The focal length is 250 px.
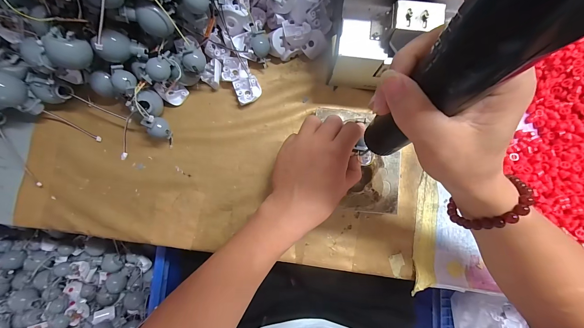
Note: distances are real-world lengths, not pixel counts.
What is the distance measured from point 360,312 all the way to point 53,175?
464 mm

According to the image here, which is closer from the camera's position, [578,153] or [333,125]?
[333,125]

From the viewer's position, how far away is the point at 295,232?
0.725 ft

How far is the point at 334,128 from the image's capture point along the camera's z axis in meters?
0.238

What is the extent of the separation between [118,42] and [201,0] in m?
0.107

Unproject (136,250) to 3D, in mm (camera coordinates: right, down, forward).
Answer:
(-290, 161, 464)

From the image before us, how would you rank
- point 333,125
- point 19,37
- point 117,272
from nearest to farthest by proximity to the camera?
point 333,125
point 19,37
point 117,272

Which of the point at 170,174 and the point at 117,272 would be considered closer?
the point at 170,174

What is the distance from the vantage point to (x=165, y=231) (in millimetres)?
309

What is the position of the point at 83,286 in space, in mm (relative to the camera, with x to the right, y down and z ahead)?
(-389, 229, 463)

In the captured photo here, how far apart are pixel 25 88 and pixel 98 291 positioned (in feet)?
1.223

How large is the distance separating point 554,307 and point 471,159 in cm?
16.3

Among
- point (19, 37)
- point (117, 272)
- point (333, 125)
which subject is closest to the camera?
point (333, 125)

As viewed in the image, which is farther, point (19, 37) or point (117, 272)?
point (117, 272)

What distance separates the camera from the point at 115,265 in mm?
462

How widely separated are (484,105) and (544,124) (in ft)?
0.920

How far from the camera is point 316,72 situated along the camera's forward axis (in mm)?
324

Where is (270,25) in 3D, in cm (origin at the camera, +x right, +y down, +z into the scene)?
(-2.8, -18.5, 33.3)

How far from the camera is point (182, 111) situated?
32.2 centimetres

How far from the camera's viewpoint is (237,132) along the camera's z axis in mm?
315

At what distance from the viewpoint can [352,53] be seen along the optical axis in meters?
0.246

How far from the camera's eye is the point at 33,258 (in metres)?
0.461

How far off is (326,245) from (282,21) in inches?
11.14
